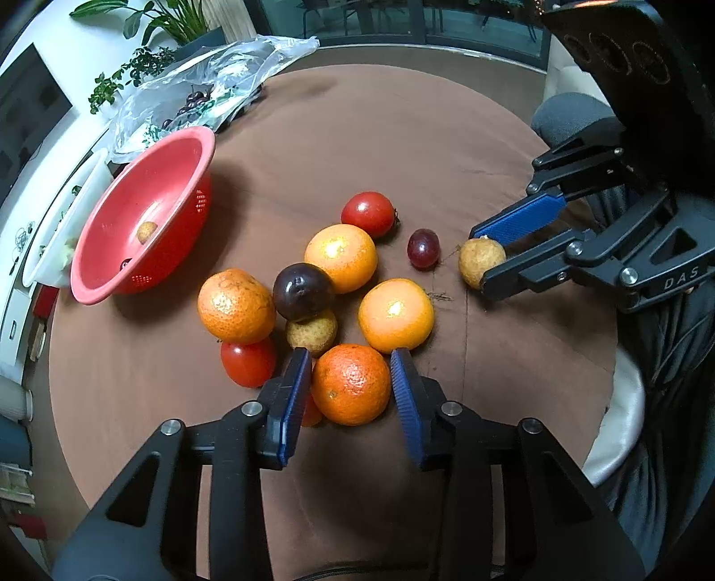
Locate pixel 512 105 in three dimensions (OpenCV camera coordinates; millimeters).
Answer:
(817, -906, 978)

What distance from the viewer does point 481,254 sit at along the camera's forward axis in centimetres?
12.3

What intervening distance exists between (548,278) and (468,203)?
0.098 meters

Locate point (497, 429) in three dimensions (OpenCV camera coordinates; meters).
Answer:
(0.047, 0.045, 0.069)

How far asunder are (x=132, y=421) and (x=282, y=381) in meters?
0.175

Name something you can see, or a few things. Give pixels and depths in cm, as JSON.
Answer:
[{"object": "red bowl", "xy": [134, 224], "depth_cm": 24.0}, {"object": "dark plum", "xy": [303, 292], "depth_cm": 11.8}, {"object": "purple grape", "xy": [422, 255], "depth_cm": 14.7}, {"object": "brown round table", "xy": [447, 143], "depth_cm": 20.6}]

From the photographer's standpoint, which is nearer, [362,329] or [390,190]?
[362,329]

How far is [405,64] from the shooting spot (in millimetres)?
1298

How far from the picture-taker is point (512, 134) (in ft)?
0.659

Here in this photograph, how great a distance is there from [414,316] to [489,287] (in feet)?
0.124

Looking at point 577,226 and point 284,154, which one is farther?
point 284,154

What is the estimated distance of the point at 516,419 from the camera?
4.42 inches

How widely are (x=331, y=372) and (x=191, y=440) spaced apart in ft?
0.213

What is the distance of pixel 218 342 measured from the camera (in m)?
0.165

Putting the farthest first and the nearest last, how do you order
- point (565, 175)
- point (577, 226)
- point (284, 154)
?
point (284, 154), point (577, 226), point (565, 175)

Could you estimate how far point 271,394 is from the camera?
8.9 centimetres

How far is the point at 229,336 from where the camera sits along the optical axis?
109 mm

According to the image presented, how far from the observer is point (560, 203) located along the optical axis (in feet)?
0.361
